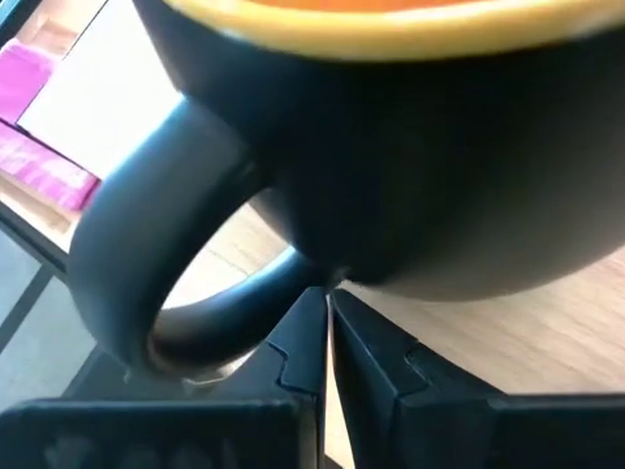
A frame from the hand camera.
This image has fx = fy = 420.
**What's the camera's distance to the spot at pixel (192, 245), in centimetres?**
6.2cm

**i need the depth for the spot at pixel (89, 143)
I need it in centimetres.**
18.3cm

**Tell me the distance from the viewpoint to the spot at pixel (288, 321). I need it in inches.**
3.3in

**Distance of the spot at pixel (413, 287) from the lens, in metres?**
0.090m

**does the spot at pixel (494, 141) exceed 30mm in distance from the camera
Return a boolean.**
true

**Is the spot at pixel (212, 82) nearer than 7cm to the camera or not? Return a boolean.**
true

